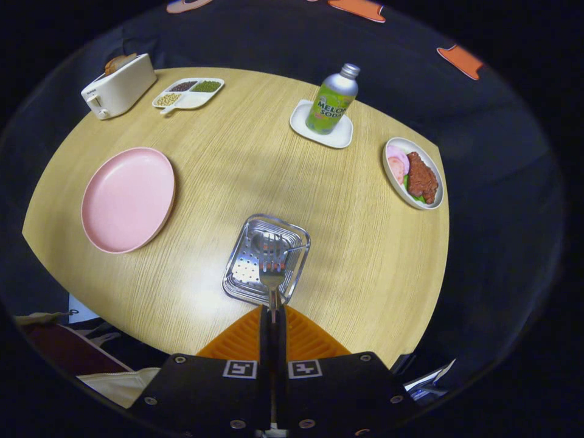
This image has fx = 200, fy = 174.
The white snack tray at 189,93 nearer to the lens than the green soda bottle at 332,101? (Y/N)
N.

What's the camera depth reading for the small white tray at 340,139? Round it. Don't use digits.
Thirty-eight centimetres.

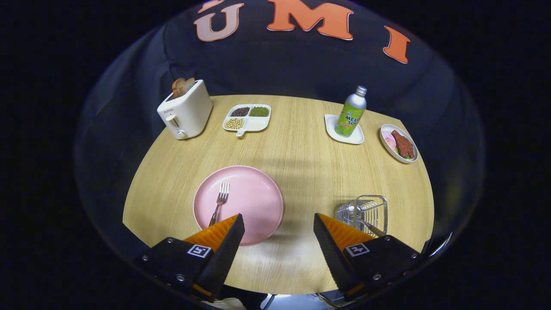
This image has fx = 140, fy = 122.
The round pink plate at 254,193 nearer to the lens than the tabletop at 301,146? (Y/N)
Y.

What's the camera depth reading for the surface at 335,154? Round it. Don't use digits.
Thirty-eight centimetres.

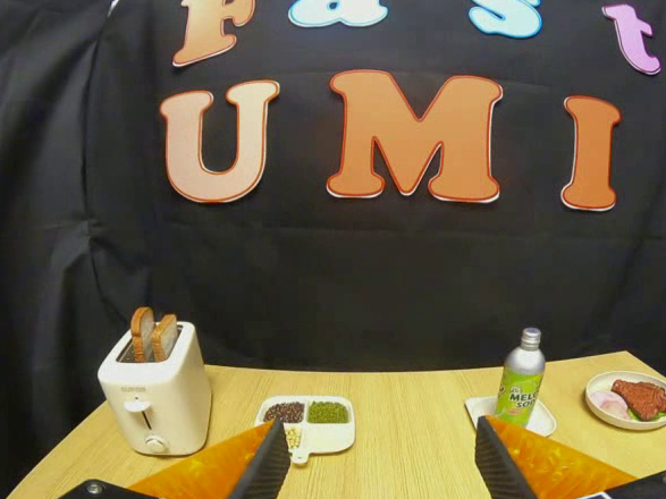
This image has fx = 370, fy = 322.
The green bottle at 520,377 nearer to the lens than the surface at 270,111? (Y/N)
Y.

What's the camera depth reading for the wooden table at 416,467? Round it. Don't use digits.
Forty-one centimetres.

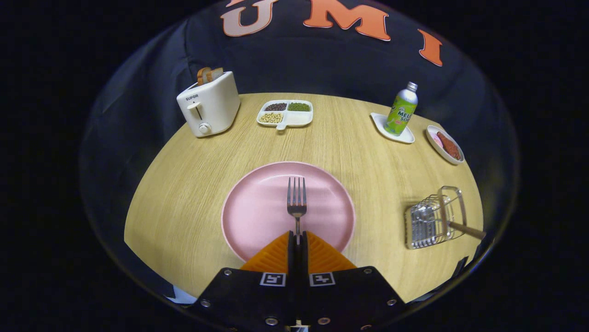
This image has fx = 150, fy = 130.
The green bottle at 401,109 nearer to the lens than the pink plate at 257,207? (Y/N)
N.

What's the camera depth reading for the wooden table at 184,193? Round it. Don't use digits.
Twenty-five centimetres.

